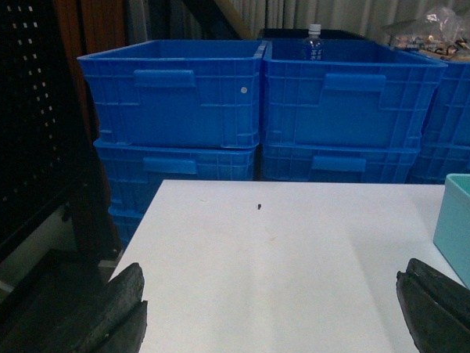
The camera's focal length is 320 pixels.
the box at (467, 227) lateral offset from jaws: 248 millimeters to the right
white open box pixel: Not in this picture
